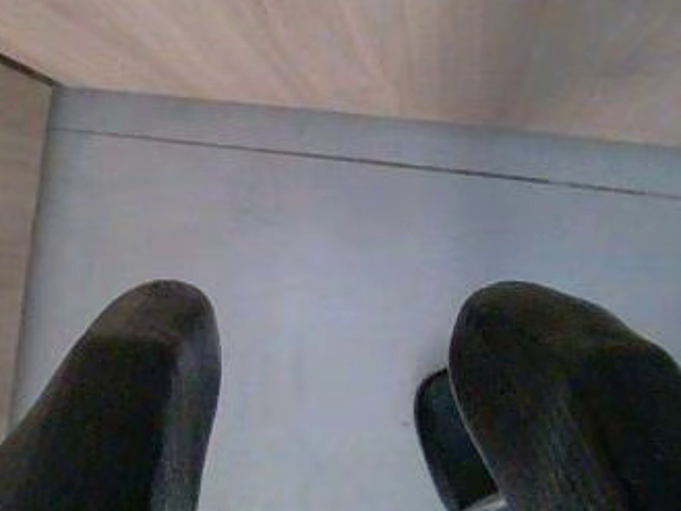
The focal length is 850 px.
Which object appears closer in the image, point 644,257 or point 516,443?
point 516,443

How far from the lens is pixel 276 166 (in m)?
0.685

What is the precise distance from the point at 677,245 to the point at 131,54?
42.9 centimetres

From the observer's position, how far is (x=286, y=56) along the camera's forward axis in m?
0.473

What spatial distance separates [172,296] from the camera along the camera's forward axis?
0.095 metres

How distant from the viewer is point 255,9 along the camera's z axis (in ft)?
1.272

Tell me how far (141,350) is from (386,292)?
606mm

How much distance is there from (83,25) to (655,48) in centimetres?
29.0

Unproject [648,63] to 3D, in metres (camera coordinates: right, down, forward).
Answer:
(0.141, -0.088, 0.393)

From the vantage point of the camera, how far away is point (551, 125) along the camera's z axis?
0.604 metres

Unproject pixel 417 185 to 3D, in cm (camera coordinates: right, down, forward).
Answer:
(6.0, -5.6, 67.4)

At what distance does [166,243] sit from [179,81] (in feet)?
0.498

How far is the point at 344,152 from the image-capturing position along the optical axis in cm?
68.0

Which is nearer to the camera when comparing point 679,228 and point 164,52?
point 164,52

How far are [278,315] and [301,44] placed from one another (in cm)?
29.3

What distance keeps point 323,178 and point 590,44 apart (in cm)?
33.0

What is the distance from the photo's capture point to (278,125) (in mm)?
684

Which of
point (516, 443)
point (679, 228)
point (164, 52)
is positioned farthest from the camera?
point (679, 228)

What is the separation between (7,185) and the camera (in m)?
0.643

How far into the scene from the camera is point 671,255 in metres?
0.657

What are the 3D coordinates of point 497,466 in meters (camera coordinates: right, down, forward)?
(0.017, 0.023, 0.093)

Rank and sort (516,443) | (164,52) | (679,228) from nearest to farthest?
(516,443) < (164,52) < (679,228)
